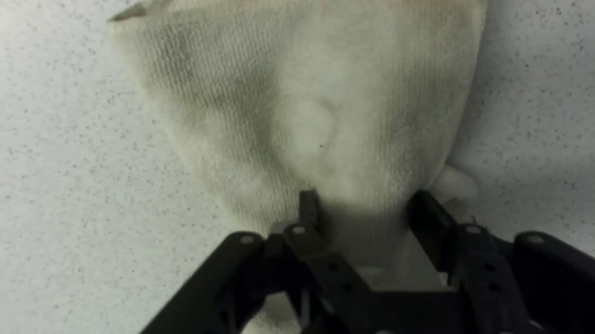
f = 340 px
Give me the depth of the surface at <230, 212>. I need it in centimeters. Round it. About 17 centimeters.
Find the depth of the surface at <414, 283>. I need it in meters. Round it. About 0.18 meters.
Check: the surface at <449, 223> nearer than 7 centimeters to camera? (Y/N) N.
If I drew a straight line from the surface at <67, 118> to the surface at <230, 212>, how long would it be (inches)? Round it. About 4 inches.
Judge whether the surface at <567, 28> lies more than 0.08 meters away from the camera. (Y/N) Y.
